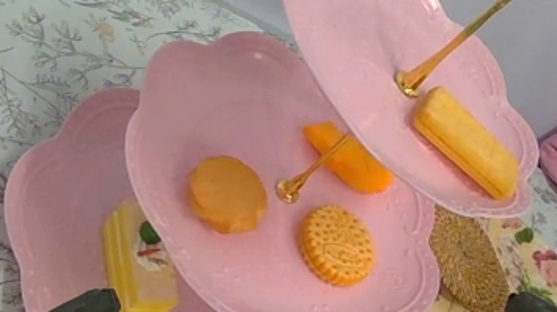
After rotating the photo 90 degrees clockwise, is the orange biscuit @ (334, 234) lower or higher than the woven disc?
higher
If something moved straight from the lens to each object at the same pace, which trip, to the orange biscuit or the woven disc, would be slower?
the woven disc
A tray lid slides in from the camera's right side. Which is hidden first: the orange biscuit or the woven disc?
the woven disc
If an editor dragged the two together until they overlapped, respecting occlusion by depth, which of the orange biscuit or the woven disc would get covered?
the woven disc
